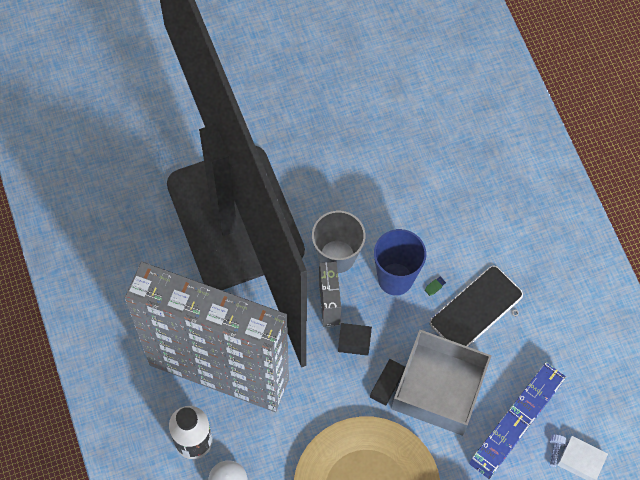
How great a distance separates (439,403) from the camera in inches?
79.02

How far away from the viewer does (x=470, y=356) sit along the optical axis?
2.005 m

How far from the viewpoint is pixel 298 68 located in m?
2.230

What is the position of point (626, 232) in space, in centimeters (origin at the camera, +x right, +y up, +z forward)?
(65.7, 1.6, 283.9)

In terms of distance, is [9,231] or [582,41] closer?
[9,231]

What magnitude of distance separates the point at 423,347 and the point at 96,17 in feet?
2.625

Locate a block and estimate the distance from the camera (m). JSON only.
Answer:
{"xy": [354, 339], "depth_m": 2.007}

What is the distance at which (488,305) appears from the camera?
2.063m

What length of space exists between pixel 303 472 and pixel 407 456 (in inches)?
6.17

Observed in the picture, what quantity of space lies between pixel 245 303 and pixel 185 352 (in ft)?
0.599

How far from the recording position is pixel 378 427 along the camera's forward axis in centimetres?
197.7

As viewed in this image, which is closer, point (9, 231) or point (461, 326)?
point (461, 326)

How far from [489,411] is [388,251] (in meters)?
0.288

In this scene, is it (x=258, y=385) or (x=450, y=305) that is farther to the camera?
(x=450, y=305)

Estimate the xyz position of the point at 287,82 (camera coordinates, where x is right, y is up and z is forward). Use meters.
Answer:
(-0.054, 0.264, 2.219)

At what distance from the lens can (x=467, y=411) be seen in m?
2.003

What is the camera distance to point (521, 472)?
197.1cm

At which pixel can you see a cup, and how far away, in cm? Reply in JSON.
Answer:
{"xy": [338, 238], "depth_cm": 210.1}

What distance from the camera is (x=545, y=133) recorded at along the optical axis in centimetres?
218.8
